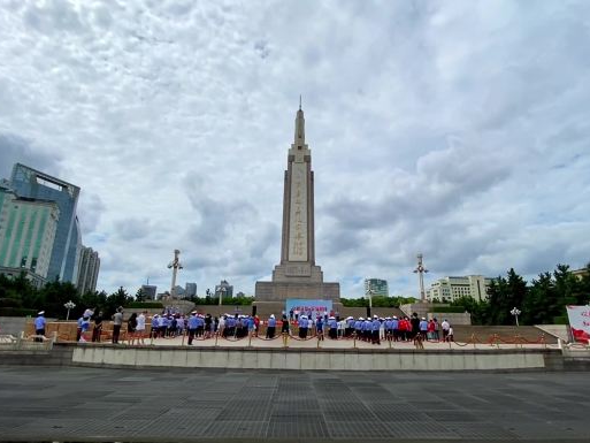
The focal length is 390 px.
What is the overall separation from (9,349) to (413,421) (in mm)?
17330

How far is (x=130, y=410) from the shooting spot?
704 centimetres

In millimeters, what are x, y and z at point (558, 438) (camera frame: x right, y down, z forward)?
(3638, 3006, 5344)

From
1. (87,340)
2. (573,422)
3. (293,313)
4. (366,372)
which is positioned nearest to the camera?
(573,422)

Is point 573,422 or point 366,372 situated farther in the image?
point 366,372

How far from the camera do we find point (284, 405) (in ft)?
25.3

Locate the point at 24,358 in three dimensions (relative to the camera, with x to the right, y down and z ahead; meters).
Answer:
(-10.74, 5.46, 15.95)

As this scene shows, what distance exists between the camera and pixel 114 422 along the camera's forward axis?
6.08m

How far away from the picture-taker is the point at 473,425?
613cm

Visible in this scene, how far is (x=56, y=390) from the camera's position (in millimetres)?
9249

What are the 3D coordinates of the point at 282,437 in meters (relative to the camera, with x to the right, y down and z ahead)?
(-0.17, 2.97, 5.40)

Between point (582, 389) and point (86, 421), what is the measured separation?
38.7 feet

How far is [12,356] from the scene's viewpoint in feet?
53.0

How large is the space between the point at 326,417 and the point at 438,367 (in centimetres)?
946

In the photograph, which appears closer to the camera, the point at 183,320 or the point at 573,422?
the point at 573,422

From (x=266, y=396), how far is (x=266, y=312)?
26737mm

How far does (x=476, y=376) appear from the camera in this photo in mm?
13240

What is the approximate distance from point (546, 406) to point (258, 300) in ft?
105

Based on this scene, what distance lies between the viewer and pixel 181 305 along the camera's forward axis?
117 ft

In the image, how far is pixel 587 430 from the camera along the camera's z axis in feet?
19.0

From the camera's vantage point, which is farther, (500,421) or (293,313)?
(293,313)

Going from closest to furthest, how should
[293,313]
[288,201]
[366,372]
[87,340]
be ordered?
[366,372]
[87,340]
[293,313]
[288,201]

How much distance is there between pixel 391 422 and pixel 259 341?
14.6 m
